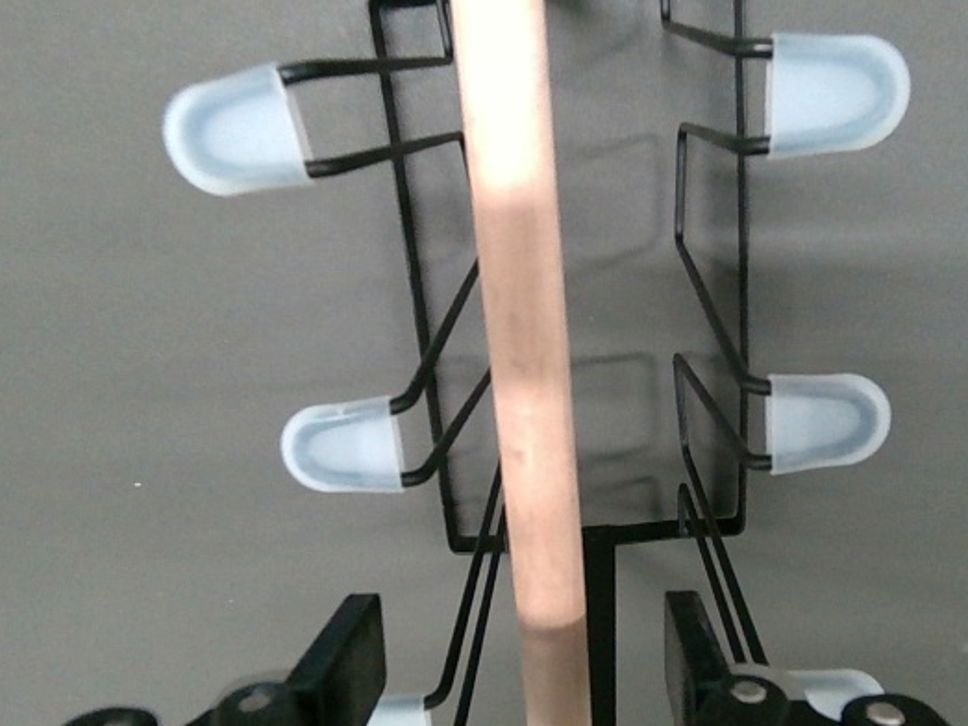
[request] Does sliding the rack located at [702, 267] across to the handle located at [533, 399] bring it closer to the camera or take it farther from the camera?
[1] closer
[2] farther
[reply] [1]
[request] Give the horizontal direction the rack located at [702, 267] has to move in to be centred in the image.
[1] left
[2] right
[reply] [1]
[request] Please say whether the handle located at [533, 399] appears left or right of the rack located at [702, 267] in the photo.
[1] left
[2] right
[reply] [1]
